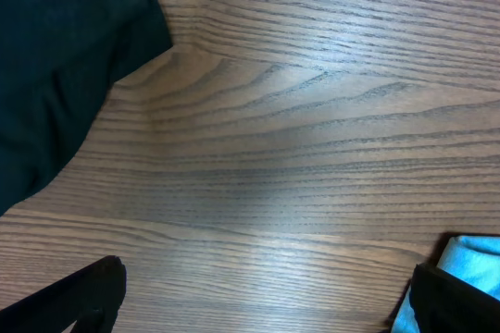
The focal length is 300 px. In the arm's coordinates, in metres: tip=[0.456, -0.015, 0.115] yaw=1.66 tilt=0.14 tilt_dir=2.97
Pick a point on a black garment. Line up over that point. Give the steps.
Black garment: pixel (58, 47)
Where the gripper would land: (262, 161)
Offset right in the image ≈ -0.111 m
Offset up in the image ≈ 0.072 m
Image right, in the arm's axes = (cos(yaw), sin(yaw)) = (cos(1.66), sin(1.66)) = (-0.089, 0.996)
Image up, in the arm's axes = (-sin(yaw), cos(yaw)) = (-0.996, -0.089)
Move = offset right · image right + offset up · image up = -0.111 · (-0.089, 0.996) + 0.072 · (-0.996, -0.089) = (-0.062, -0.117) m
Goal = tip + move = (0.456, -0.015) + (-0.062, -0.117) = (0.394, -0.132) m
Distance to move = √((-0.062)² + (-0.117)²) = 0.132 m
Lined up before moving (within 0.02 m)? 0.132 ≥ 0.02, so no
